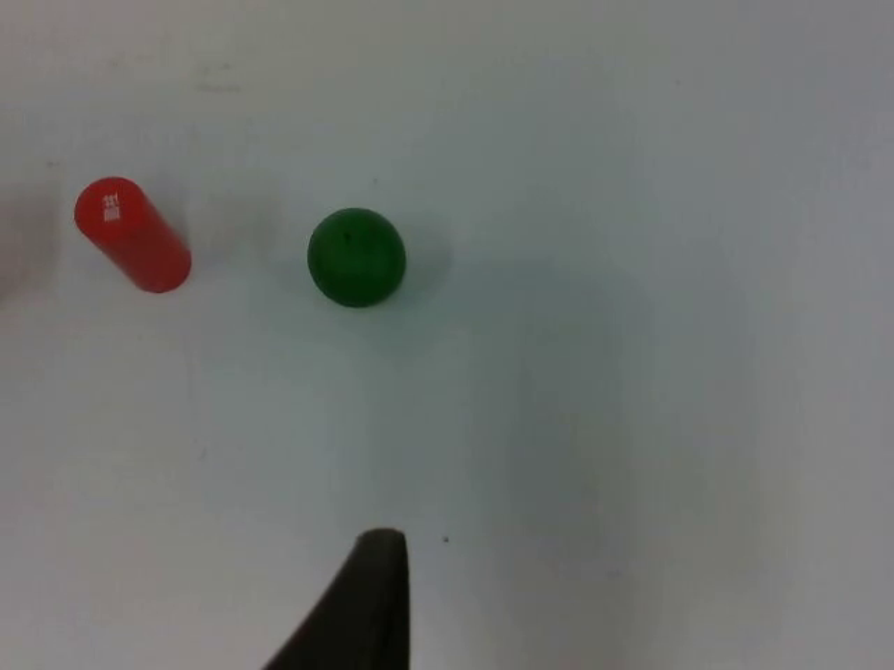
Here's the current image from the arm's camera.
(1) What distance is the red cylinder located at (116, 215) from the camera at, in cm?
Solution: Approx. 34.7 cm
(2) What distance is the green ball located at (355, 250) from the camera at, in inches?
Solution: Approx. 14.4 in
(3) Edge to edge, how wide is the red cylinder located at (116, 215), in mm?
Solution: Approx. 29 mm
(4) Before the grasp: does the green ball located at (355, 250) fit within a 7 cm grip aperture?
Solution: Yes
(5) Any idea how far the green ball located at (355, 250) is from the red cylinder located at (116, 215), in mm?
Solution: Approx. 97 mm
